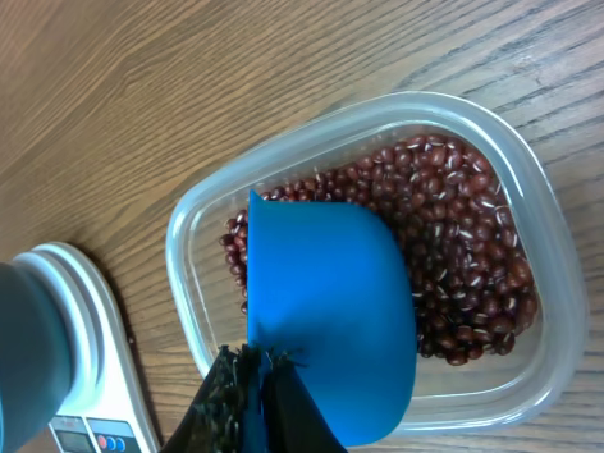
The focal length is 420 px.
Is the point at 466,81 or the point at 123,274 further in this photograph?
the point at 123,274

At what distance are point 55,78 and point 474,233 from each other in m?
0.36

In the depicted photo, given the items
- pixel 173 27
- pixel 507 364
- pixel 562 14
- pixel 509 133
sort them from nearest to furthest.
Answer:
pixel 509 133 → pixel 507 364 → pixel 562 14 → pixel 173 27

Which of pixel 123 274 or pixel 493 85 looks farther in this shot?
pixel 123 274

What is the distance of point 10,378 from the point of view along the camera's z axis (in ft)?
0.86

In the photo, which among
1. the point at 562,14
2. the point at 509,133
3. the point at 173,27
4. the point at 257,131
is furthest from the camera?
the point at 173,27

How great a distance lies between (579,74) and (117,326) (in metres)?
0.34

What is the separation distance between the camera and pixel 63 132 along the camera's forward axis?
34.9 centimetres

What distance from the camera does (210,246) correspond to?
0.666 feet

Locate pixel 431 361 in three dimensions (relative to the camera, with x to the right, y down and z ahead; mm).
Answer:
(54, 56, 178)

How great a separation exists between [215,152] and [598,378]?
22.8cm

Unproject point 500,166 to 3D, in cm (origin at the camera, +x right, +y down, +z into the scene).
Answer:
(5.7, -1.7, 12.5)

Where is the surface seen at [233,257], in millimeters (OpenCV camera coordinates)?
(-36, 16, 212)

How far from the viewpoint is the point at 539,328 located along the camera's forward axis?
0.15m

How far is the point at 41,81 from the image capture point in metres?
0.35

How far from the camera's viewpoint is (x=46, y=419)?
0.987 feet

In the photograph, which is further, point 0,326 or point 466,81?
point 0,326

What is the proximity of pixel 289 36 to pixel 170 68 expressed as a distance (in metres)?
0.10

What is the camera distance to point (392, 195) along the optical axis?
17.8 cm

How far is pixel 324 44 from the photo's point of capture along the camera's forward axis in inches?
8.71

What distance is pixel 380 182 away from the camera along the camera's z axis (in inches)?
7.10

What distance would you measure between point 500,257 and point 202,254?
12.9 cm

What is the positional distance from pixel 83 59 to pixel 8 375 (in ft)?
0.80
